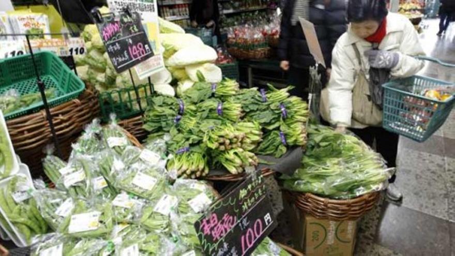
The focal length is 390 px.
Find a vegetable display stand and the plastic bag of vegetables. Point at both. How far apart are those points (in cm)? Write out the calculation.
Vegetable display stand: at (334, 206), depth ≈ 192.8 cm
Plastic bag of vegetables: at (88, 219), depth ≈ 148.5 cm
Gap across the image ≈ 105.3 cm
Depth gap = 192.8 − 148.5 = 44.3 cm
Straight-line distance = √(gap across the image² + depth gap²) = √(105.3² + 44.3²) = 114.2 cm
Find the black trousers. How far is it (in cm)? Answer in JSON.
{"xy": [381, 143], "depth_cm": 264.2}
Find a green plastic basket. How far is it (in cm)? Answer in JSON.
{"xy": [124, 102], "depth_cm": 212.3}
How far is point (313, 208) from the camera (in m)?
1.98
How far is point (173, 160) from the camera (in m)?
1.81
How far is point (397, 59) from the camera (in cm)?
216.0
